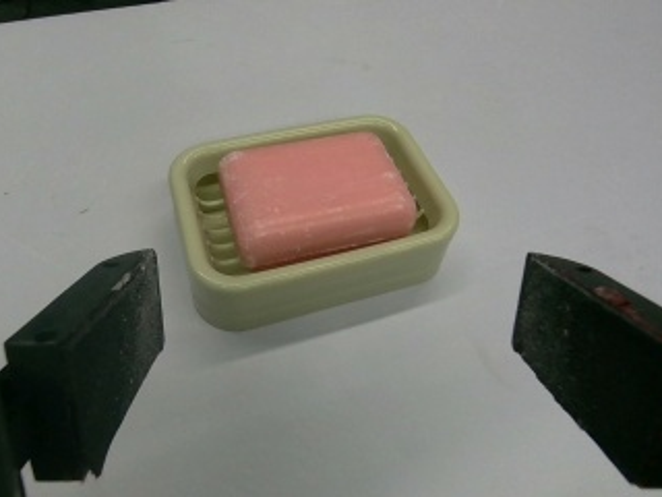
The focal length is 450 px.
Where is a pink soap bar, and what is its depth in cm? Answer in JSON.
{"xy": [315, 195], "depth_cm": 18.6}
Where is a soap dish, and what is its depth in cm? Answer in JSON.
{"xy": [321, 286], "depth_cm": 18.9}
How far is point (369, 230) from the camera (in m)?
0.187
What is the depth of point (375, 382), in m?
0.189
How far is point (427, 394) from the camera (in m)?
0.187
